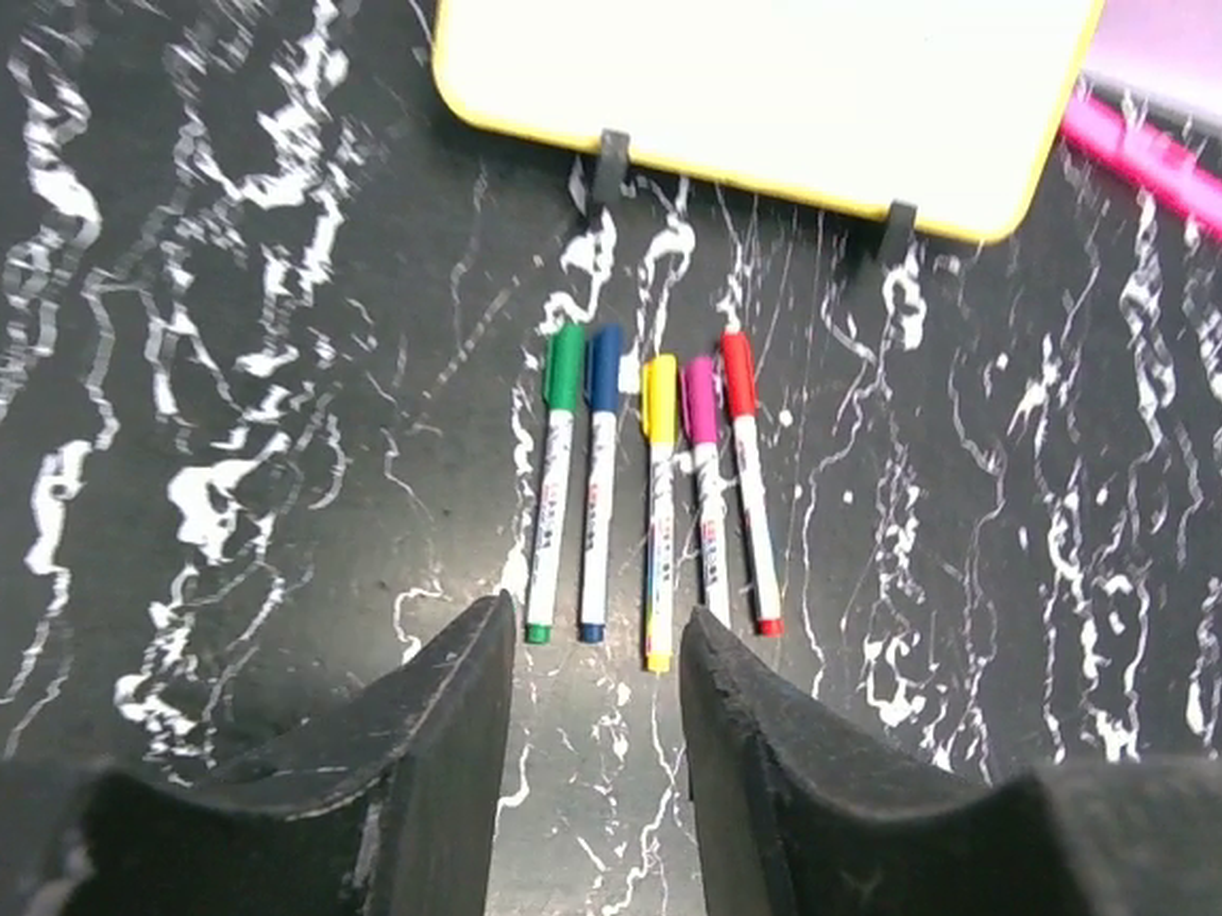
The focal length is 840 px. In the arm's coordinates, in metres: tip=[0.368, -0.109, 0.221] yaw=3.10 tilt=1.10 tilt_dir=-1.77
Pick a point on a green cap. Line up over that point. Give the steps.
Green cap: at (568, 341)
Spot straight below the gripper: (462, 659)
Offset right in the image ≈ 0.040 m
Offset up in the image ≈ 0.139 m
Image right, in the arm's axes = (cos(yaw), sin(yaw)) = (cos(3.10), sin(3.10)) = (-0.999, 0.042)
Image up, in the arm's axes = (-sin(yaw), cos(yaw)) = (-0.042, -0.999)
Move = offset right * image right + offset up * image up = 0.040 * (-0.999, 0.042) + 0.139 * (-0.042, -0.999) = (-0.046, -0.137) m
New position = tip + move = (0.368, -0.109) + (-0.046, -0.137) = (0.322, -0.246) m
Distance to move = sqrt((-0.046)^2 + (-0.137)^2) = 0.145 m
Already lined up (within 0.02 m)? 0.145 >= 0.02, so no
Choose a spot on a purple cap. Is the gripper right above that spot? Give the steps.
Purple cap: at (696, 381)
Spot straight below the gripper: (462, 659)
Offset right in the image ≈ 0.101 m
Offset up in the image ≈ 0.126 m
Image right, in the arm's axes = (cos(yaw), sin(yaw)) = (cos(3.10), sin(3.10)) = (-0.999, 0.042)
Image up, in the arm's axes = (-sin(yaw), cos(yaw)) = (-0.042, -0.999)
Move = offset right * image right + offset up * image up = 0.101 * (-0.999, 0.042) + 0.126 * (-0.042, -0.999) = (-0.106, -0.122) m
New position = tip + move = (0.368, -0.109) + (-0.106, -0.122) = (0.262, -0.231) m
Distance to move = sqrt((-0.106)^2 + (-0.122)^2) = 0.162 m
Lined up (within 0.02 m)? 0.162 >= 0.02, so no
